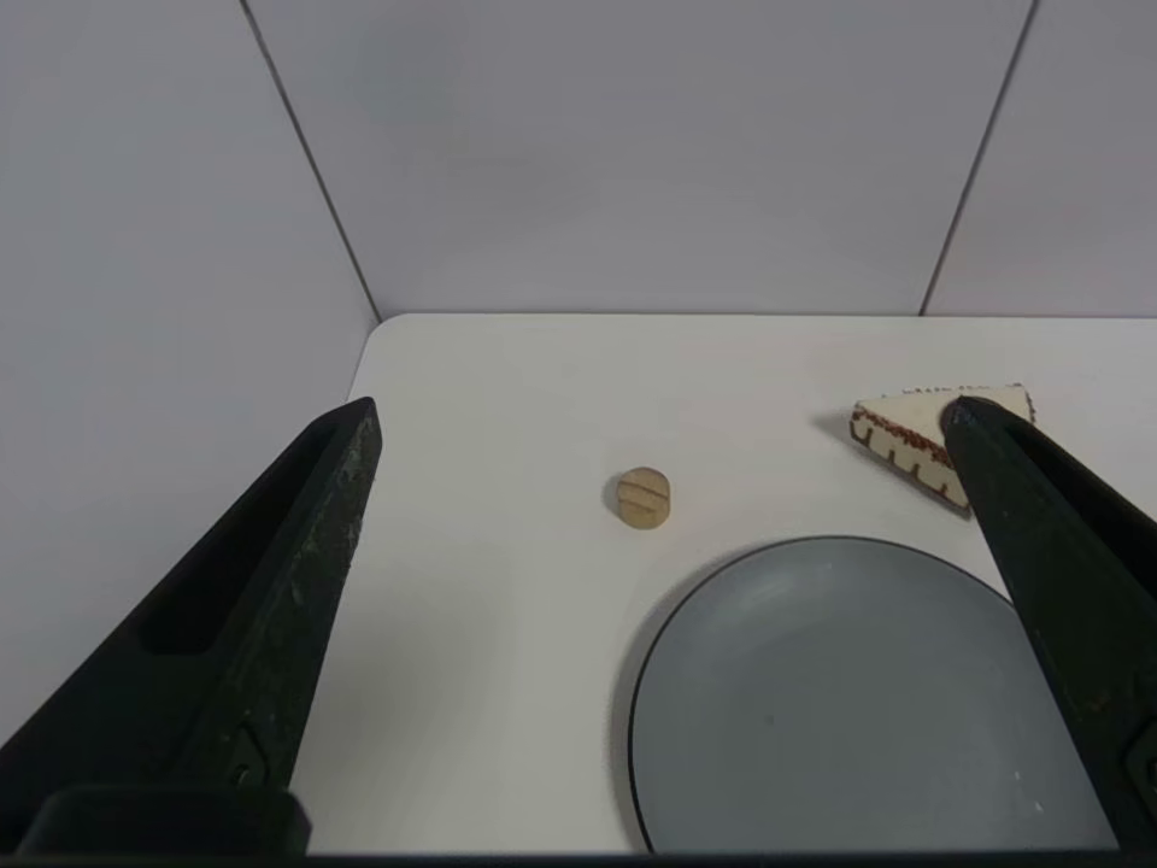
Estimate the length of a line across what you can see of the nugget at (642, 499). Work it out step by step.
True span ≈ 3.6 cm
Endpoints: (642, 468), (642, 528)
Apparent span = 528 - 468 = 60 px
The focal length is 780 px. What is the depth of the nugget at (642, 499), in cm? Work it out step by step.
Distance from the camera = focal length × true span / apparent span = 780 × 3.6 / 60 = 46.8 cm
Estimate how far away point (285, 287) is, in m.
0.476
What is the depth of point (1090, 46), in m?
0.401
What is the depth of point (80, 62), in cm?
32.5
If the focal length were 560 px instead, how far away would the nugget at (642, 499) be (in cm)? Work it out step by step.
Distance from the camera = focal length × true span / apparent span = 560 × 3.6 / 60 = 33.6 cm
